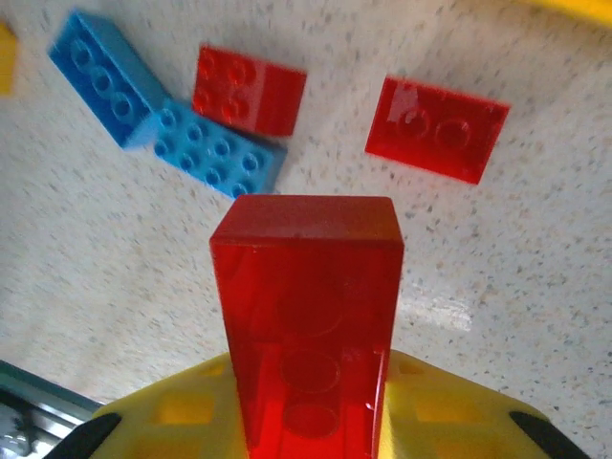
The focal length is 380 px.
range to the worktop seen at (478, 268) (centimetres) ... 18.2
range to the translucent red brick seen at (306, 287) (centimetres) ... 6.6
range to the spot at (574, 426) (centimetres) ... 19.2
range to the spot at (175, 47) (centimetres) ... 19.5
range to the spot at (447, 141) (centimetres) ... 14.8
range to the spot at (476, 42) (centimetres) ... 15.2
